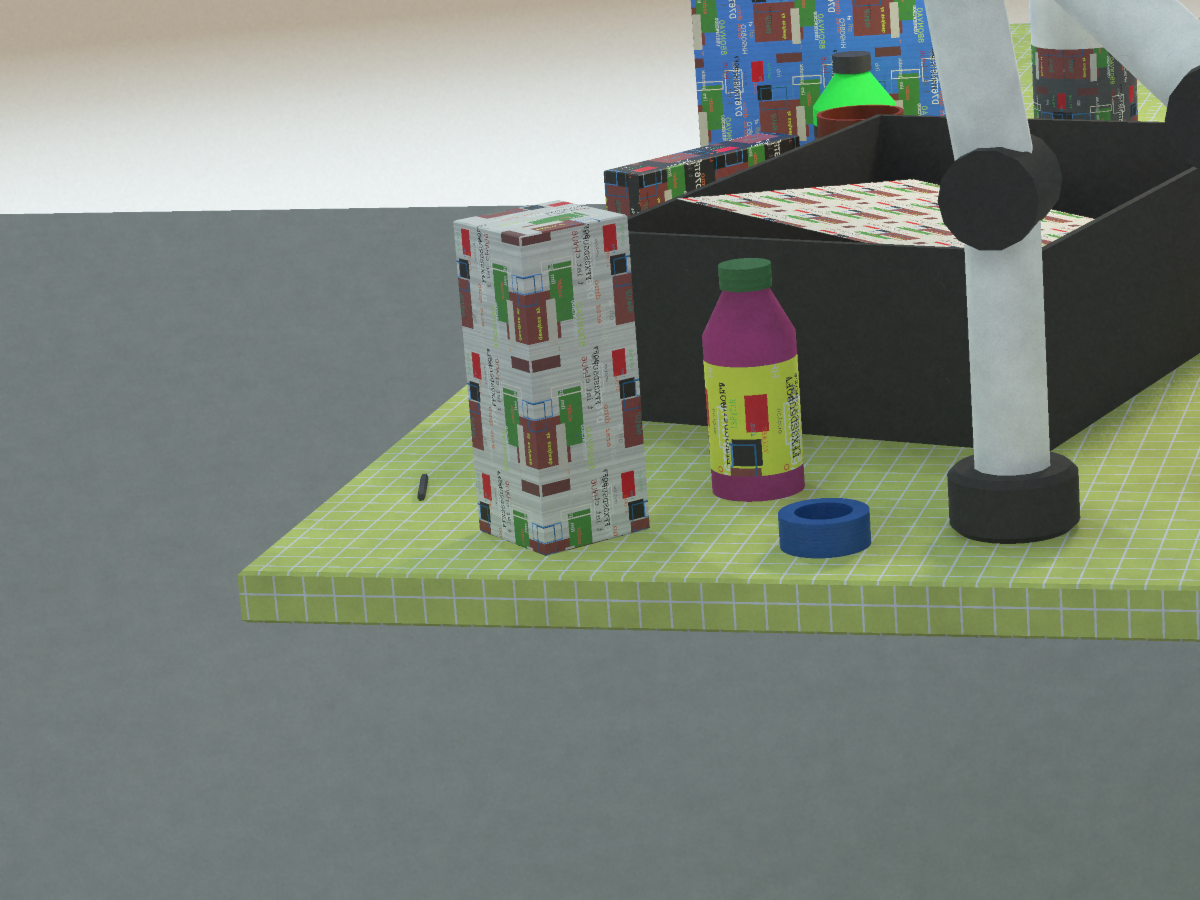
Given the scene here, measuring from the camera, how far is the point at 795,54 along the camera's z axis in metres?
2.68

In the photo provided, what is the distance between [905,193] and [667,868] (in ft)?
4.58

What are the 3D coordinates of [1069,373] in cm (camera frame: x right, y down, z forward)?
(27.7, -4.5, 198.3)

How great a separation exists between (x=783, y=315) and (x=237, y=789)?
6.765 feet

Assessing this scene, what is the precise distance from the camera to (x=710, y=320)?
6.260 feet

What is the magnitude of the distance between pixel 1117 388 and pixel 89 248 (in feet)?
16.77

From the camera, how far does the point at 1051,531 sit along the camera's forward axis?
1.80 meters

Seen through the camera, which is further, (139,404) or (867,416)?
(139,404)

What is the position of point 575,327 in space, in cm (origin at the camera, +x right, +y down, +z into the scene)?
(-1.3, -6.6, 182.3)

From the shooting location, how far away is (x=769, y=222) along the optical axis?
2273mm

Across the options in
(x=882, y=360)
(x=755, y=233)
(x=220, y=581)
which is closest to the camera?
(x=882, y=360)

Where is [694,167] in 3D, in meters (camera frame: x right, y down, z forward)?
(0.070, -0.208, 2.475)

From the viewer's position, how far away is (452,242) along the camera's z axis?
265.54 inches

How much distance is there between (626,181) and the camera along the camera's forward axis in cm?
244.8

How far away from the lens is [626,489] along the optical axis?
1861 millimetres

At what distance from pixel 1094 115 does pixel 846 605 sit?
0.80 metres

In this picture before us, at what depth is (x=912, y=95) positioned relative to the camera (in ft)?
8.81

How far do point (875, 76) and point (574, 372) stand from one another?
3.029 feet

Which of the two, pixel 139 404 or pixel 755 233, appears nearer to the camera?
pixel 755 233

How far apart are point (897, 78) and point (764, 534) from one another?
913 mm

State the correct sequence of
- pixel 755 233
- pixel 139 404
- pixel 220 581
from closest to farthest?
1. pixel 755 233
2. pixel 220 581
3. pixel 139 404

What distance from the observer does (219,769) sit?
391.2cm
